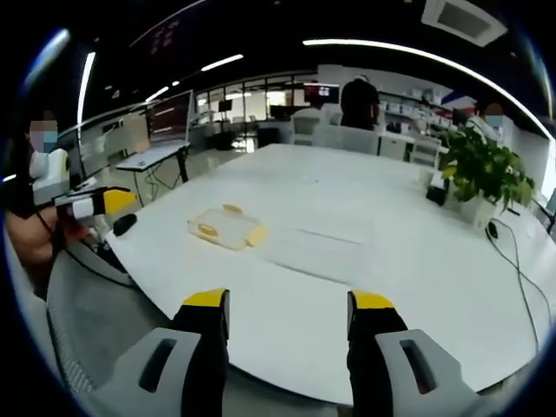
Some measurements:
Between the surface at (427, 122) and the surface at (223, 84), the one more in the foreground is the surface at (427, 122).
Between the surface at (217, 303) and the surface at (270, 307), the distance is 7.2 inches.
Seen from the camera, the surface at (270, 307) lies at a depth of 9.6 inches.
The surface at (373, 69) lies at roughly 150.1 inches from the camera.
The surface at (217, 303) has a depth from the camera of 3.4 inches.
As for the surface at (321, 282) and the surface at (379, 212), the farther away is the surface at (379, 212).
